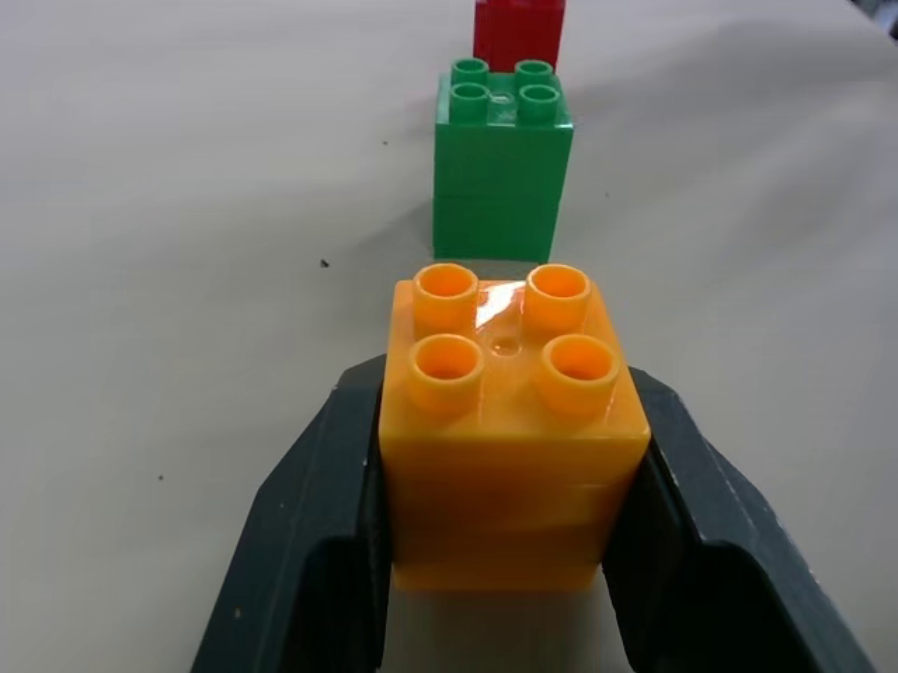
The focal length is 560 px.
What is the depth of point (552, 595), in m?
0.077
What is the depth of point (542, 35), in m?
0.200
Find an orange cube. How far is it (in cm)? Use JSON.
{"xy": [515, 426], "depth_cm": 6.5}
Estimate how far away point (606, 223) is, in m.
0.170
